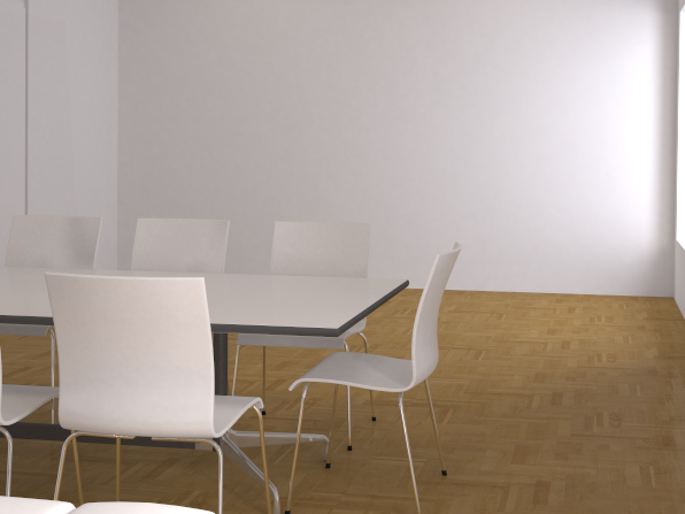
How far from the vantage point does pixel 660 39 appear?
28.0ft

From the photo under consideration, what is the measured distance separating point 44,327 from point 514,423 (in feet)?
7.18

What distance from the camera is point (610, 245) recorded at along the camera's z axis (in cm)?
883

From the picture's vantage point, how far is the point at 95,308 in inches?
117

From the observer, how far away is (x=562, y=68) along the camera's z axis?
345 inches

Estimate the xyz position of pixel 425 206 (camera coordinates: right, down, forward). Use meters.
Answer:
(0.75, -0.46, 9.20)

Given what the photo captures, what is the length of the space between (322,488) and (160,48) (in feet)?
21.6

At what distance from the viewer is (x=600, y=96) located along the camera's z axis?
8.71 metres

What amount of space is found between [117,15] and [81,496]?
6967mm

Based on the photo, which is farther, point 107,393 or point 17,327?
point 17,327

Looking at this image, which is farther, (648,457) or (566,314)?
(566,314)

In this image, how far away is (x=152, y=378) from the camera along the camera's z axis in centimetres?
301

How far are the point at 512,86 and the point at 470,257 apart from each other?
1.57 m

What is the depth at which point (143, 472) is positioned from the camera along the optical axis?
419 cm

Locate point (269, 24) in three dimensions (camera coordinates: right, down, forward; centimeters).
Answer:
(-68, -215, 939)

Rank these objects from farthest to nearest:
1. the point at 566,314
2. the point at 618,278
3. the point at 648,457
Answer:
the point at 618,278
the point at 566,314
the point at 648,457

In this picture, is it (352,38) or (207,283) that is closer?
(207,283)

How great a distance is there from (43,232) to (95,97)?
14.5 feet

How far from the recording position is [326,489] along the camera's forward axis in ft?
13.0

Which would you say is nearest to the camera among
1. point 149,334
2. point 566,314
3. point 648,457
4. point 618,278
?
point 149,334

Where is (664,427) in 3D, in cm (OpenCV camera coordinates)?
(150, 79, 472)

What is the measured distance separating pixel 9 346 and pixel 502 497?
3977 mm

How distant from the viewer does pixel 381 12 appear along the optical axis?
9118mm
